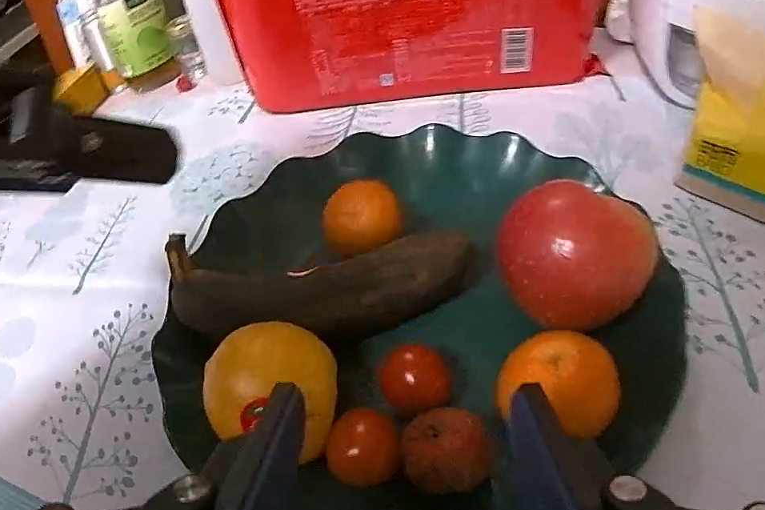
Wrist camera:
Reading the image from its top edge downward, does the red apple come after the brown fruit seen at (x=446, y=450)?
No.
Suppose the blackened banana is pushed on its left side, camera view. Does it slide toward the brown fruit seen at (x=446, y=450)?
Yes.
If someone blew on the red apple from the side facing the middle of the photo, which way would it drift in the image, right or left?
Right.
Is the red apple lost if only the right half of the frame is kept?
No.
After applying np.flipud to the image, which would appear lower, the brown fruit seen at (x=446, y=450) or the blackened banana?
The blackened banana.
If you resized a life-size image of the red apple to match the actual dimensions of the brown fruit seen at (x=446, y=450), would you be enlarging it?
No.
